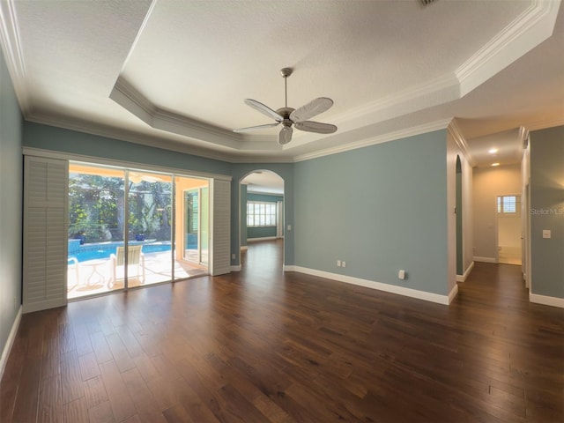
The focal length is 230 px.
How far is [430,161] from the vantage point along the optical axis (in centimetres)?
371

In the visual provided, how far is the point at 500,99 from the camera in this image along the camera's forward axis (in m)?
2.84

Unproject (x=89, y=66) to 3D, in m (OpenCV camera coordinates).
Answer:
(-1.93, -1.46, 2.28)

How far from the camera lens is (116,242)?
418cm

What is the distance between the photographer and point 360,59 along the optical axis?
2.56m

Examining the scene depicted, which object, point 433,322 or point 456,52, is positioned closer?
point 456,52

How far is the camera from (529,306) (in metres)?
3.49

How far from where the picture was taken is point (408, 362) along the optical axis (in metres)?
2.16

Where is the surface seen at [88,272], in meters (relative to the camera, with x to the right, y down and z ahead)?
(-3.46, 1.09, 4.06)

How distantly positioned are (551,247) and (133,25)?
6.01 m

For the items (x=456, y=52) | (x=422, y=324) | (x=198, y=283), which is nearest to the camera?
(x=456, y=52)

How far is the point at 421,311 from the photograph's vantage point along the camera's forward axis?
3.30 metres

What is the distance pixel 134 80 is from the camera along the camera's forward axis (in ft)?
9.65

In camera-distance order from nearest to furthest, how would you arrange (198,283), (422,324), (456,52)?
(456,52)
(422,324)
(198,283)

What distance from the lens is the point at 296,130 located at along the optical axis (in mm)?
4770

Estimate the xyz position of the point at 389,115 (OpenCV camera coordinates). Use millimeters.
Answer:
(1633, -1458, 3465)

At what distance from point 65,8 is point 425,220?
4.77 m

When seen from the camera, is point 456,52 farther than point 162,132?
No

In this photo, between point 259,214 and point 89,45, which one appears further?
point 259,214

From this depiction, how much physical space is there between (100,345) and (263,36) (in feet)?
11.9

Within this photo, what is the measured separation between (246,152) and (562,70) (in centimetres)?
462

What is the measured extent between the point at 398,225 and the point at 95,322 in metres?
4.81

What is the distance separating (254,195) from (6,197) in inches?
427
